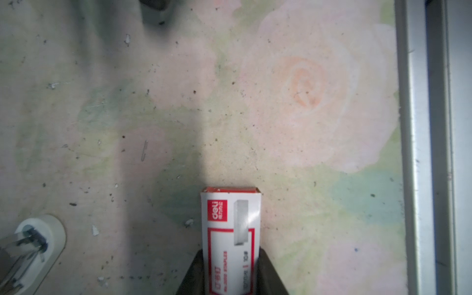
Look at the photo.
gripper tip distance to the box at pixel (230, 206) (meters): 0.03
